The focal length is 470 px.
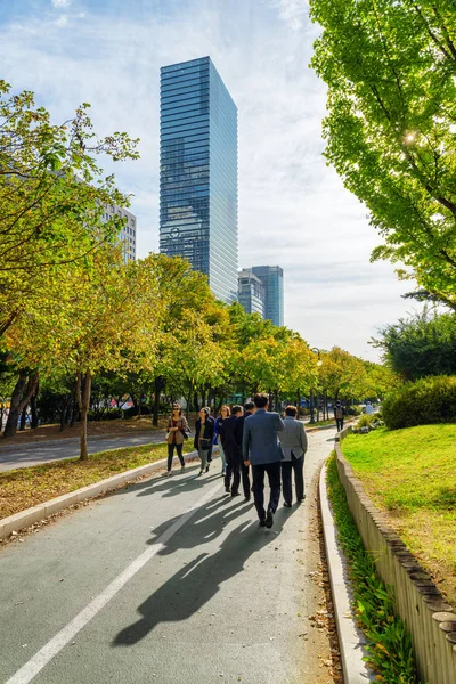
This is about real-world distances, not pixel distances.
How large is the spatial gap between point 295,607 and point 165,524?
10.7ft

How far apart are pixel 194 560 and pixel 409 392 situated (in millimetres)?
15649

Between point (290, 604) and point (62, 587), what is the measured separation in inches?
90.3

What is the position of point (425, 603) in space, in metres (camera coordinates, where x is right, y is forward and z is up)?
(1.19, 2.85, -1.57)

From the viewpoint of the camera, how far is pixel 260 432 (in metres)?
7.23

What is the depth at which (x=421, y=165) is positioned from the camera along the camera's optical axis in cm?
863

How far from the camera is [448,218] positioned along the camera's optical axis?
9.16 meters

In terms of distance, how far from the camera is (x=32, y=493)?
9391mm

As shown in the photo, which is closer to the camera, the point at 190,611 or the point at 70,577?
the point at 190,611

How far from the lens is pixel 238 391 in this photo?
43.0m

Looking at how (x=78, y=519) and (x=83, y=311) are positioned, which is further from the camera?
(x=83, y=311)

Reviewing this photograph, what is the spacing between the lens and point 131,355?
16.9 meters

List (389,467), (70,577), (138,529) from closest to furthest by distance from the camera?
(70,577)
(138,529)
(389,467)

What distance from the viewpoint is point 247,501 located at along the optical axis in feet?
29.7

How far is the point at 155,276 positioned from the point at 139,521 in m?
11.9

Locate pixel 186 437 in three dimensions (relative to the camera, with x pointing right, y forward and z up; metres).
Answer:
(-1.12, 12.75, -2.56)

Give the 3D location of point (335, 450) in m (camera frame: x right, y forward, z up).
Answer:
(3.29, 14.50, -3.33)

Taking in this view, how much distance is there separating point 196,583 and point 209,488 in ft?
18.2

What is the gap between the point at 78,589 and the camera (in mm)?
4742

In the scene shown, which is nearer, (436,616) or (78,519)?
(436,616)

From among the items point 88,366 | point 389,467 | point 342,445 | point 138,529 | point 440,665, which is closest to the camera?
point 440,665

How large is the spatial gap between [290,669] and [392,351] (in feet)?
81.9

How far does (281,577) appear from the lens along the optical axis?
202 inches
